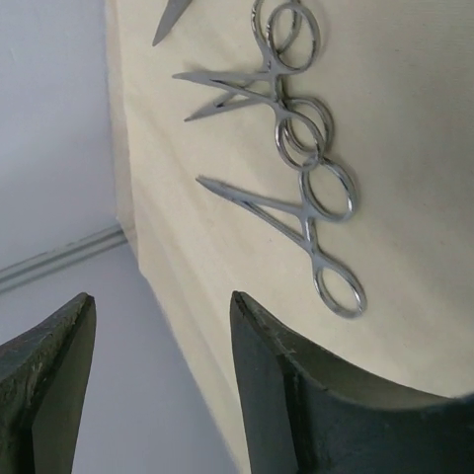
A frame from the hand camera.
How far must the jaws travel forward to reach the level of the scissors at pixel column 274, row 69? 8.3 cm.
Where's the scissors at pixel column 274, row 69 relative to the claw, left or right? Right.
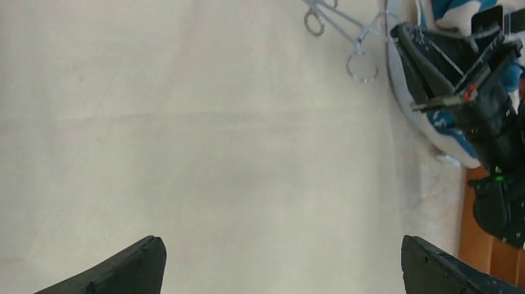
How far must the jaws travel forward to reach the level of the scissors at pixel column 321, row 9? 38.5 cm.
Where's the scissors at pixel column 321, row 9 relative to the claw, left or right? Right.
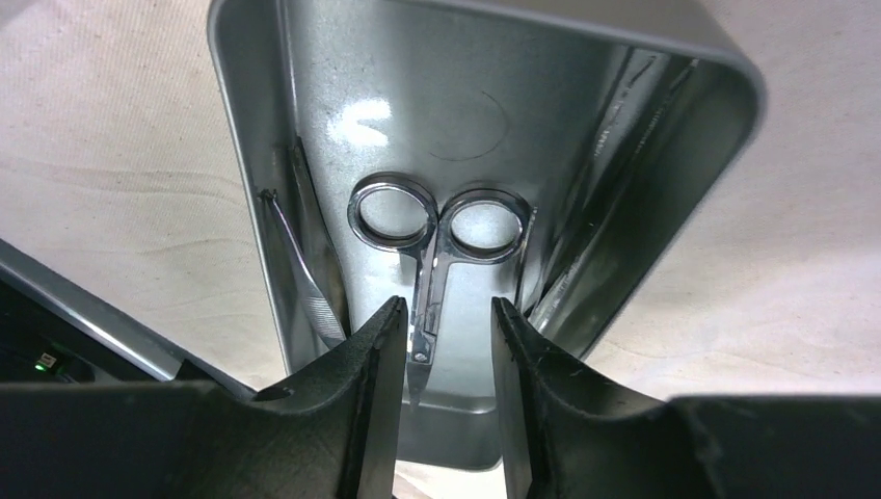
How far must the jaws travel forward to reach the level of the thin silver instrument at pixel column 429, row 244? 0.7 cm.
